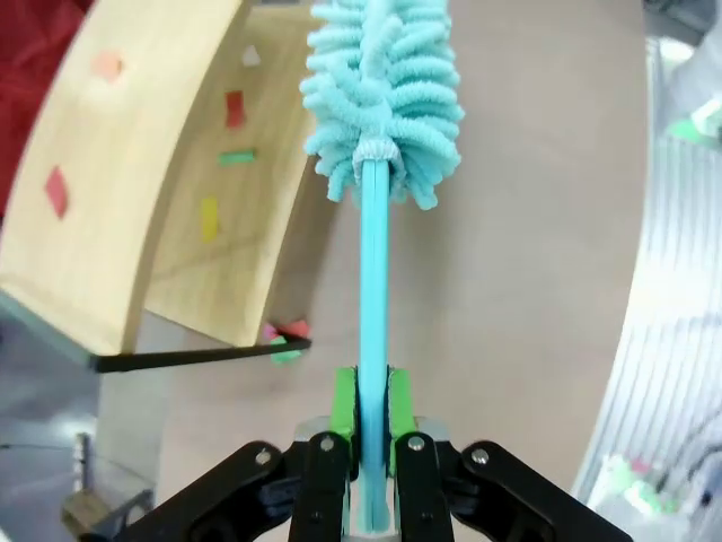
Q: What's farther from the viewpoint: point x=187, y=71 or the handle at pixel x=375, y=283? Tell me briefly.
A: Probably point x=187, y=71.
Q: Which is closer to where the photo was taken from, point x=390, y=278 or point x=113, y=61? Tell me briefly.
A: Looks like point x=113, y=61.
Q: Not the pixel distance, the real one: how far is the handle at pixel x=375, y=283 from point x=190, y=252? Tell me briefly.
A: Just about 341 mm.
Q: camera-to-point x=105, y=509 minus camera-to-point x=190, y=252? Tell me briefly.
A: Roughly 1187 mm.
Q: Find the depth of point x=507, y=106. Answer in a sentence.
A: The camera is 516 mm from point x=507, y=106.
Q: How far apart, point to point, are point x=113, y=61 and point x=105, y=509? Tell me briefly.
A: Roughly 2275 mm.
